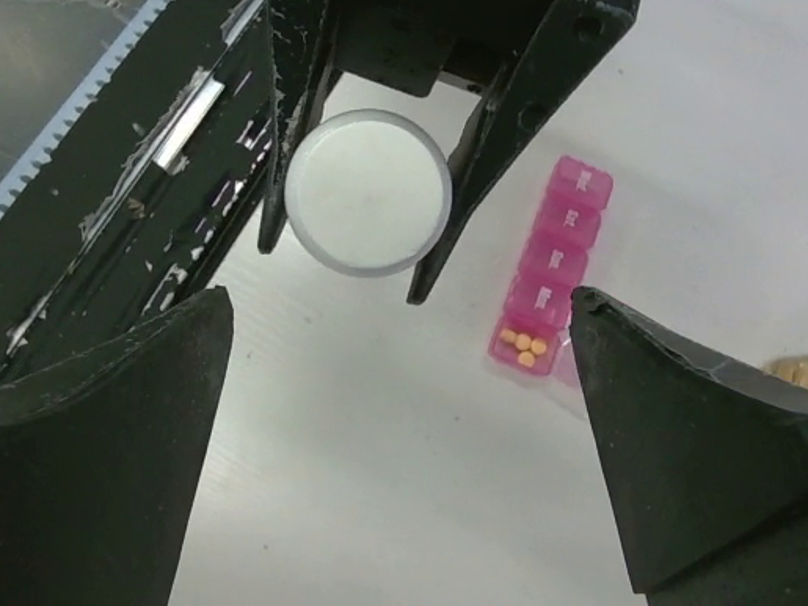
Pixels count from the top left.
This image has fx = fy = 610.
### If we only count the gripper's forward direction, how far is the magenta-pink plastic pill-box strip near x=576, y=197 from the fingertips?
0.184 meters

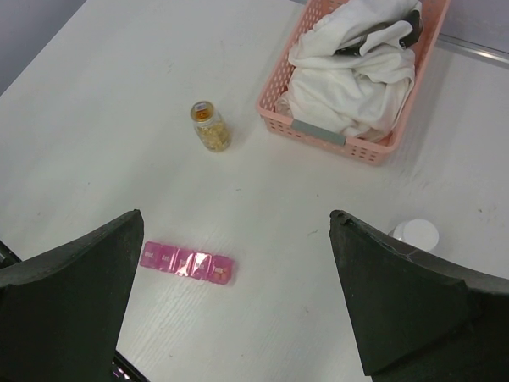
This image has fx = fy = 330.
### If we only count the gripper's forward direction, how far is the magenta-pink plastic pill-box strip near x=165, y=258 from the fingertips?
0.142 meters

